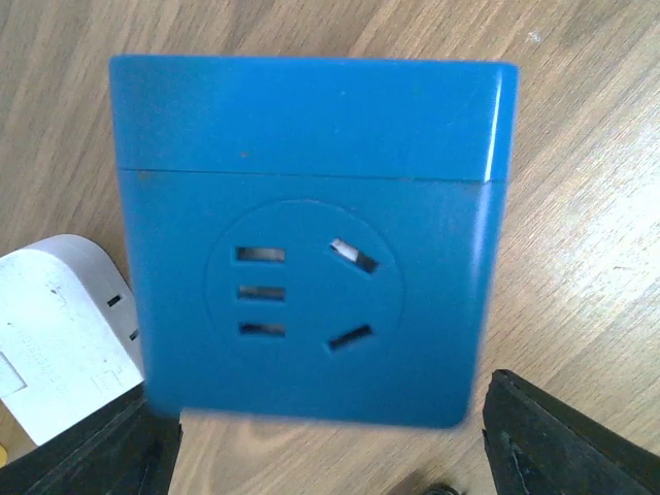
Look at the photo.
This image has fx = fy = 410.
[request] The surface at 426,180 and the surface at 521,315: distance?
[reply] 9 cm.
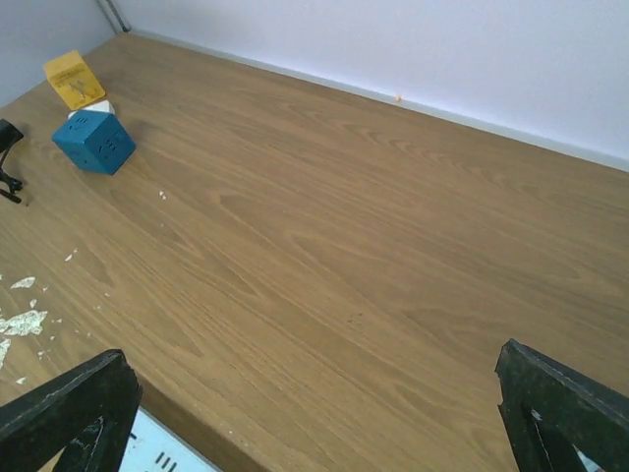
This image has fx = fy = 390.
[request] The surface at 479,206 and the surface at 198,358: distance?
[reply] 30 cm.
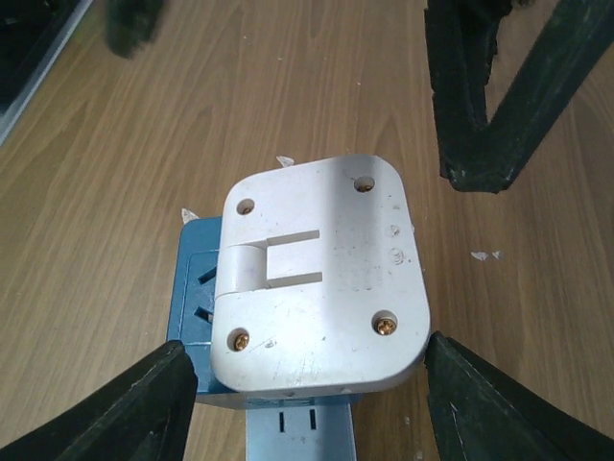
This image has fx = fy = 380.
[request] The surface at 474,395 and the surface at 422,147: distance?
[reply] 22 cm.
